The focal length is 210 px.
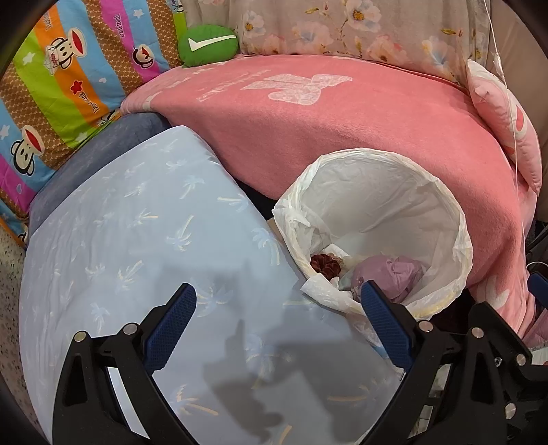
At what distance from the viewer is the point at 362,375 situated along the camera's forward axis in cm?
13.8

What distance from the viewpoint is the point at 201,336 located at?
0.561 feet

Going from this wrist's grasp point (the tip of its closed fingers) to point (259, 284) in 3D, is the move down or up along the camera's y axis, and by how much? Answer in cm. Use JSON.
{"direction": "down", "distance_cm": 2.4}

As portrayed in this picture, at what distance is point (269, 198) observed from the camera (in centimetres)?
53.4

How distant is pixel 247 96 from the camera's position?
40.1 cm

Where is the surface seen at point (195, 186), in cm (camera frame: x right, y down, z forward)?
(-12.6, -5.7, 29.9)

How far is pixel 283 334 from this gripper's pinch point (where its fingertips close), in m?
0.07

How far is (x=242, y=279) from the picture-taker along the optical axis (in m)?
0.20

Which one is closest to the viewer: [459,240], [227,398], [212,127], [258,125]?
[227,398]

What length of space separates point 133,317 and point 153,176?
25.8 centimetres

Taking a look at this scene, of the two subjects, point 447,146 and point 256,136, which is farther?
point 256,136

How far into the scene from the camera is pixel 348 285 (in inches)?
13.36

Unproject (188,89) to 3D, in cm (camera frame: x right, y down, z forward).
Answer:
(-29.3, -43.8, 53.9)

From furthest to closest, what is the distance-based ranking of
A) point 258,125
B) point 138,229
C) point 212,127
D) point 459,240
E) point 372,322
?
point 212,127
point 258,125
point 138,229
point 459,240
point 372,322

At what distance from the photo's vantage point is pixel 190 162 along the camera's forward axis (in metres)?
0.34

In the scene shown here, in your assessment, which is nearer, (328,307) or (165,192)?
(328,307)

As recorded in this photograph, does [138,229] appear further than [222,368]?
Yes

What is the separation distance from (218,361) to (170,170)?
0.32 m

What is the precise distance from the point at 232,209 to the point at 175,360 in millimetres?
191

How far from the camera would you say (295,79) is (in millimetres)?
469

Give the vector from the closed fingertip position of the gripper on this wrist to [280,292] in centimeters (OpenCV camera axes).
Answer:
(0.2, 3.1, 6.3)

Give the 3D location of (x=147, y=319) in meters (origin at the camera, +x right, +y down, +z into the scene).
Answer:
(-0.057, 0.042, 0.072)

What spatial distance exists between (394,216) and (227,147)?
16.53 inches

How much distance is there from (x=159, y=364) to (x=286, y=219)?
0.588ft

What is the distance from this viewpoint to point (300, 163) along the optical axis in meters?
0.40

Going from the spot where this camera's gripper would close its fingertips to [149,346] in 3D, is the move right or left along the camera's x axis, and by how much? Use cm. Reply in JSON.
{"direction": "left", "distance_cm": 4.9}

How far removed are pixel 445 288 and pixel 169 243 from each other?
1.056 feet
